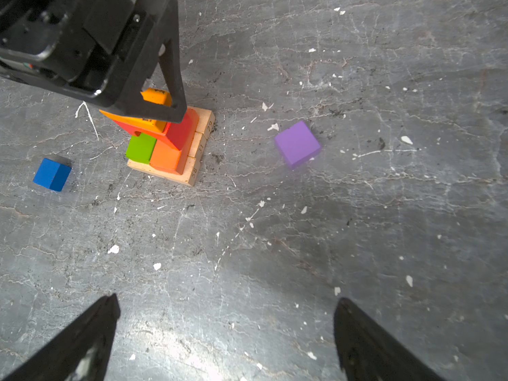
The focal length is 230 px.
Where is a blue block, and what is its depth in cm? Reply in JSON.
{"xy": [51, 175], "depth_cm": 26.2}
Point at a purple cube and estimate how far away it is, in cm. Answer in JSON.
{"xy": [297, 143], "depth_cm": 20.0}
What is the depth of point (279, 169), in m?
0.213
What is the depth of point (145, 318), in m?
0.206
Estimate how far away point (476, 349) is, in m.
0.148
